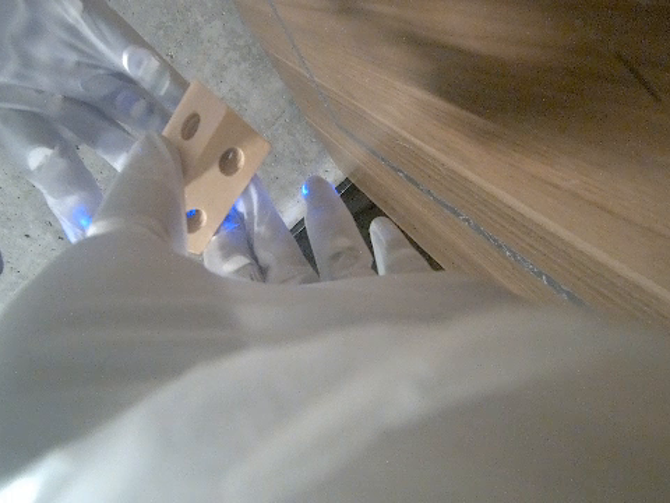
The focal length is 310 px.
Input: Tell me the distance from the viewpoint to pixel (560,201).
Output: 19.5 cm
Input: Tell me the distance from the viewpoint to pixel (323,158).
Output: 80.3 cm
Input: Tell me the distance from the viewpoint to pixel (581,42).
Output: 12.4 cm
Input: Tell me the distance from the viewpoint to pixel (499,273).
Output: 35.7 cm
Input: Tell me the distance from the viewpoint to pixel (359,52).
Output: 26.7 cm
